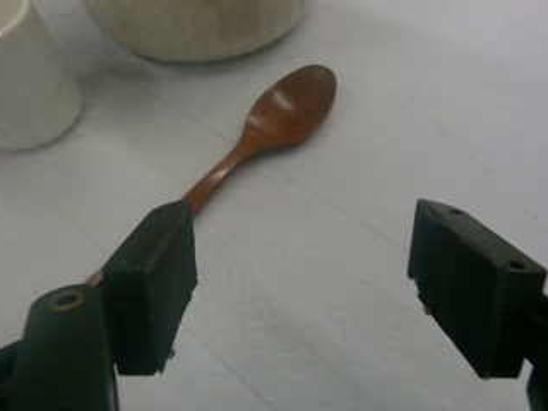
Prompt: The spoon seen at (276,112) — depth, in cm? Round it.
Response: 22 cm.

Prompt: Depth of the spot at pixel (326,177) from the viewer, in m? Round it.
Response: Approximately 0.21 m.

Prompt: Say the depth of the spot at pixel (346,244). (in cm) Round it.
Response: The camera is 18 cm from the spot at pixel (346,244).

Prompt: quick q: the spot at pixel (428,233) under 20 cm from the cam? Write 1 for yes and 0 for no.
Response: 1

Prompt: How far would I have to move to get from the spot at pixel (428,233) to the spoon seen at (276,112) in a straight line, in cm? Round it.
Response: Estimated: 14 cm.

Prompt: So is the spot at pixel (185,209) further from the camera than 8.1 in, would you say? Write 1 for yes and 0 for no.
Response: 0

